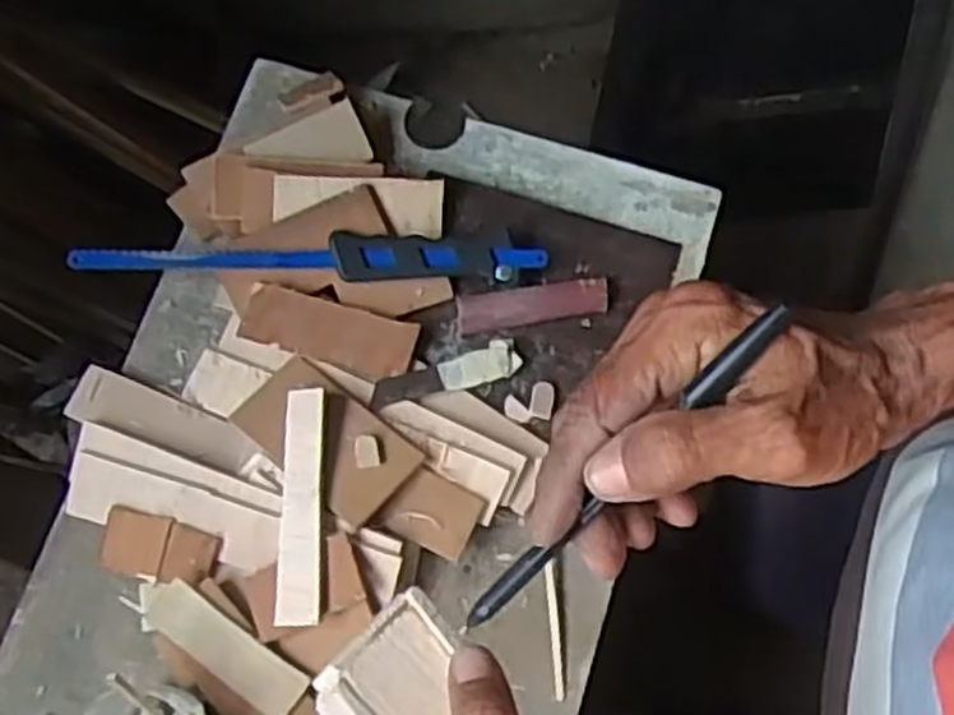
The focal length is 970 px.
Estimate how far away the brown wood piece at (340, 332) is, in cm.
63.0
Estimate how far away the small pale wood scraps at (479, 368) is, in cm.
63.1
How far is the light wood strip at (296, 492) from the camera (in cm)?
58.6
